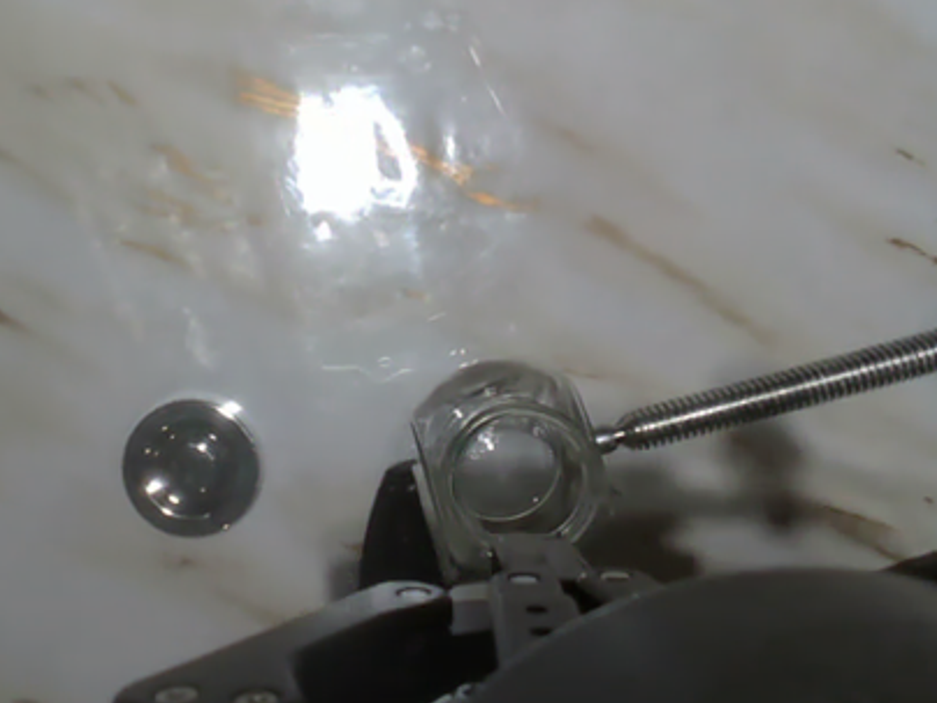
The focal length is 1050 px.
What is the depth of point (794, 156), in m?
0.41
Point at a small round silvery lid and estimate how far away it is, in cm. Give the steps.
Pixel: (189, 451)
Endpoints: (124, 467), (258, 467)
Size in pixels = 258 - 124 = 134 px
Physical size ≈ 5.4 cm
Depth = focal length · physical size / size in pixels = 1050 · 5.4 / 134 = 42.3 cm
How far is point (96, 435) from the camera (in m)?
0.42
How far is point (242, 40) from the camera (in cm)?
41.5
